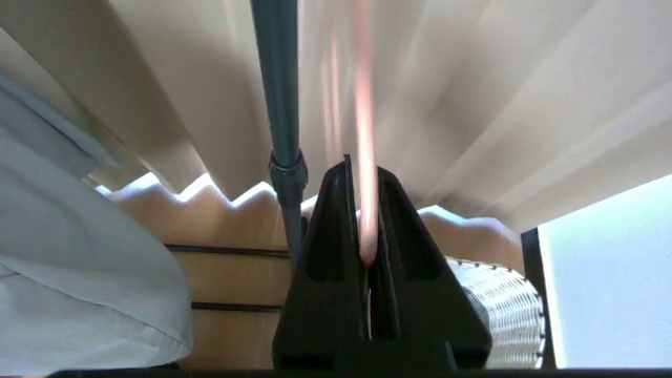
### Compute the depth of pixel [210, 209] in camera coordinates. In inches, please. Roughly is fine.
Approximately 39 inches.

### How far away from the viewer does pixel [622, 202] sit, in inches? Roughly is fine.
Approximately 30 inches.

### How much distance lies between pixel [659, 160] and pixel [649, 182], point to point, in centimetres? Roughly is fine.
Estimated: 5 centimetres.

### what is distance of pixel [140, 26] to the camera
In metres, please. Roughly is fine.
That's 0.43 metres.

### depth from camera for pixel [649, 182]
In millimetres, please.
About 692 millimetres from the camera.

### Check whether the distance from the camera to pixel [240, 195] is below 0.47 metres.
no

